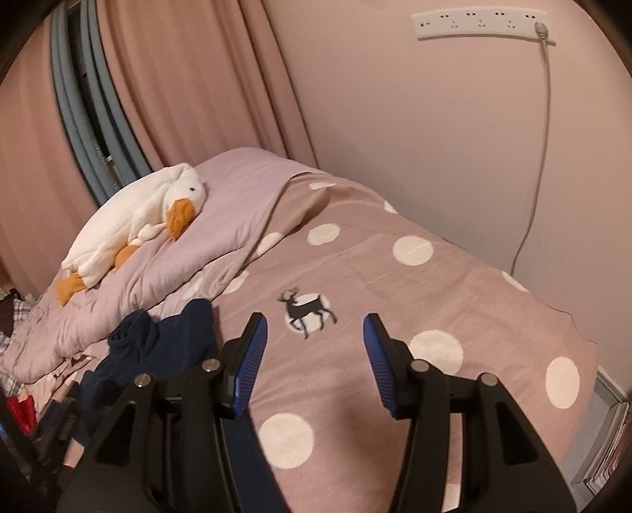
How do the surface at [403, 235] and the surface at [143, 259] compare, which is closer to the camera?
The surface at [403, 235].
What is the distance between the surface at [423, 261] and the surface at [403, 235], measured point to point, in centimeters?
Approximately 7.7 centimeters.
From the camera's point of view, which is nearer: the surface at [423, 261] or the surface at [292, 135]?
The surface at [423, 261].
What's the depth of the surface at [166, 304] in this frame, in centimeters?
Approximately 45.2 centimeters.
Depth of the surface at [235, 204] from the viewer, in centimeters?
Approximately 61.7 centimeters.
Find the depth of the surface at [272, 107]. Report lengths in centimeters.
Approximately 116.6 centimeters.
